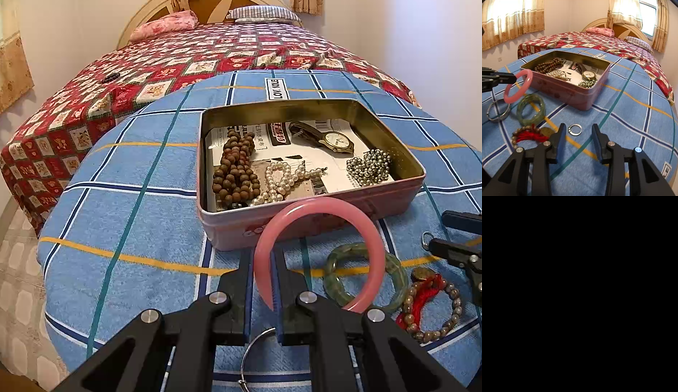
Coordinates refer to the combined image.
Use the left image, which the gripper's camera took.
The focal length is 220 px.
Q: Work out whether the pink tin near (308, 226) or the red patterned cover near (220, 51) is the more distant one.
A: the red patterned cover
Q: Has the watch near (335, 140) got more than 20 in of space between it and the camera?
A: no
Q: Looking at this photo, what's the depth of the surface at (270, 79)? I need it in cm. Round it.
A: ~38 cm
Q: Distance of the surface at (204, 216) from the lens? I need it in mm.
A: ~142 mm
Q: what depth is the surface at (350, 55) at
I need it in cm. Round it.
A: ~64 cm
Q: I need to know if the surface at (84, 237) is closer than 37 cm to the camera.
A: yes
